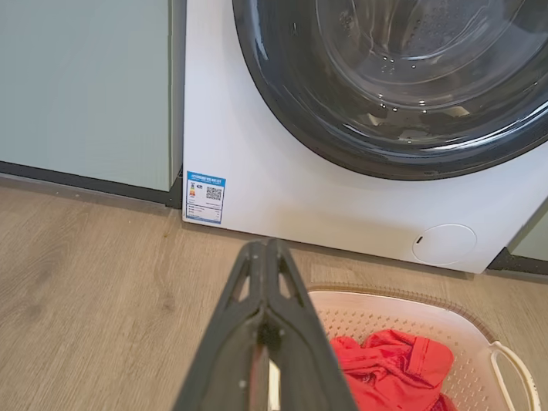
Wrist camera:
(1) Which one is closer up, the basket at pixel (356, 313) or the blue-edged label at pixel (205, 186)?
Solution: basket
